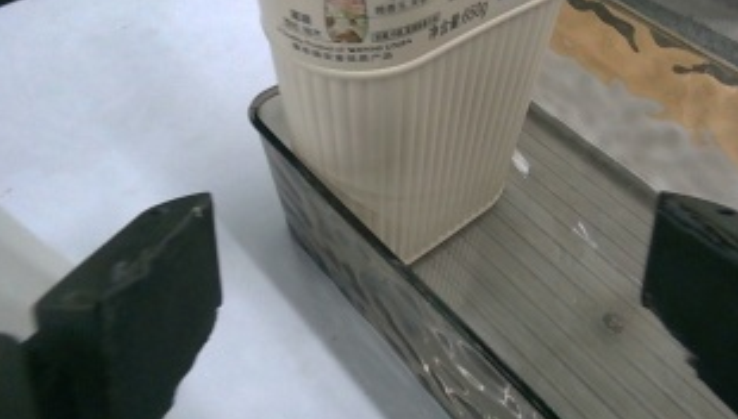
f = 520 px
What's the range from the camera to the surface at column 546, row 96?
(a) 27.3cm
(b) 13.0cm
(a)
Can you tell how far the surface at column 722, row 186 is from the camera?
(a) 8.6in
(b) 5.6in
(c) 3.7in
(a)
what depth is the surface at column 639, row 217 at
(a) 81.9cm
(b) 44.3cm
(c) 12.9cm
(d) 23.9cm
(d)
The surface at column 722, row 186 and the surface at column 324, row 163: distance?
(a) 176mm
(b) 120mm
(a)
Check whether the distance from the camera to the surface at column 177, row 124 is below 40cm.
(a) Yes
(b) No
(a)
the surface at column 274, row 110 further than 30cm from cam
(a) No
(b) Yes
(a)
